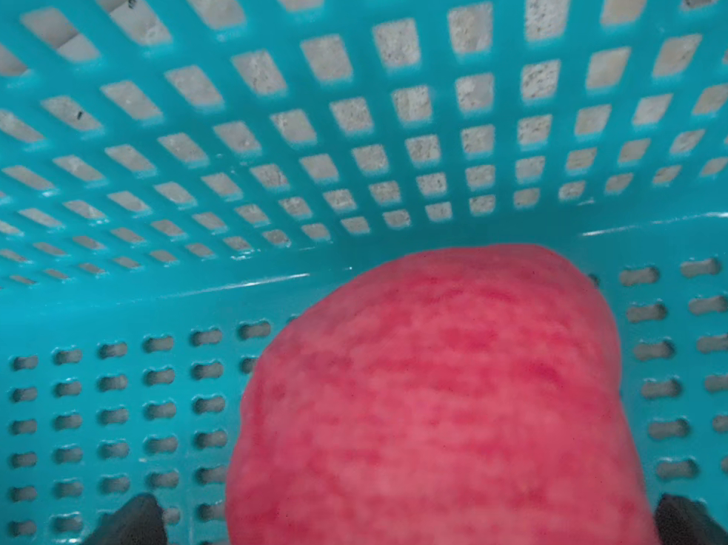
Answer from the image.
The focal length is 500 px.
> distance camera the teal basket seen at (164,41)
I need it in metres.
0.069 m
> L/R offset to the teal basket seen at (164,41) from the tips in metres?
0.035 m to the left
